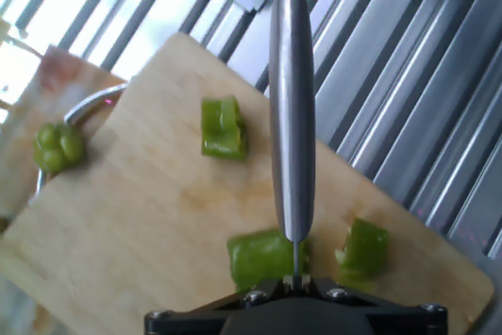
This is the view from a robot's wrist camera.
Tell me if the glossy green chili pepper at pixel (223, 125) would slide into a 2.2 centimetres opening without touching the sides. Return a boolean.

False

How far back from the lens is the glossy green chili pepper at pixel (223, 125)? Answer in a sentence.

From the viewpoint of this photo, the glossy green chili pepper at pixel (223, 125) is 32.1 centimetres away.

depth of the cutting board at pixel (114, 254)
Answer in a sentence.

Seen from the camera, the cutting board at pixel (114, 254) lies at a depth of 33.4 centimetres.

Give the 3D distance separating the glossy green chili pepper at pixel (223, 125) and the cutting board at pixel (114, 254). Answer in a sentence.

The glossy green chili pepper at pixel (223, 125) and the cutting board at pixel (114, 254) sit about 13.2 centimetres from each other.

